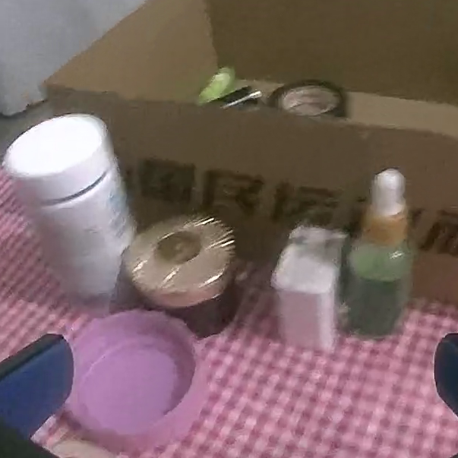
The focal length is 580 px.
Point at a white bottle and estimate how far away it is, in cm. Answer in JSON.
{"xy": [71, 203], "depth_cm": 26.2}
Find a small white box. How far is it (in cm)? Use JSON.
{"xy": [306, 295], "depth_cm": 27.0}
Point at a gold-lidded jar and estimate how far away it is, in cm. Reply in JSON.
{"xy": [181, 268], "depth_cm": 29.0}
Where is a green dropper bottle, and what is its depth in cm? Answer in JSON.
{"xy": [378, 264], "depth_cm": 26.8}
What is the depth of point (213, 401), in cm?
27.5
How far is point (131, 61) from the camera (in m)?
0.380
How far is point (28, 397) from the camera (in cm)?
9.5
